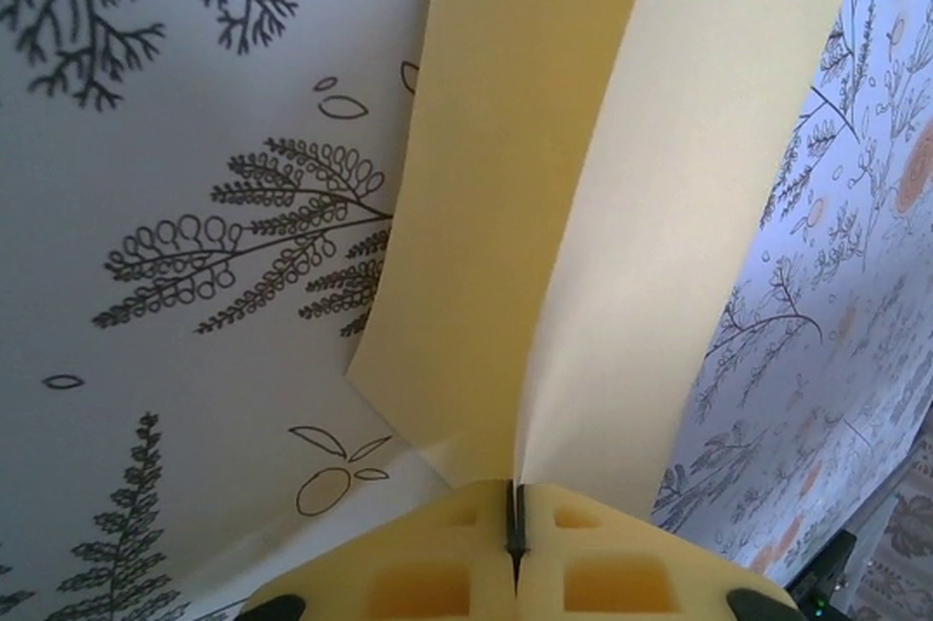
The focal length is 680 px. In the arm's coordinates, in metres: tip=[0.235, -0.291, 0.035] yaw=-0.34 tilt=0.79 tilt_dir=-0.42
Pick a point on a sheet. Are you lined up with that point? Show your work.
Sheet: at (531, 165)
Going straight down, the gripper lands at: (459, 474)
Error right in the image ≈ 0.010 m
Error up in the image ≈ 0.047 m
Image right, in the arm's axes = (cos(yaw), sin(yaw)) = (cos(-0.34), sin(-0.34)) = (0.943, -0.333)
Image up, in the arm's axes = (-sin(yaw), cos(yaw)) = (0.333, 0.943)
Move = error right × image right + error up × image up = 0.010 × (0.943, -0.333) + 0.047 × (0.333, 0.943) = (0.025, 0.041) m
Target = tip + move = (0.235, -0.291) + (0.025, 0.041) = (0.260, -0.250) m
Length of the move = √(0.025² + 0.041²) = 0.048 m
Lined up (within 0.02 m)? 0.048 ≥ 0.02, so no
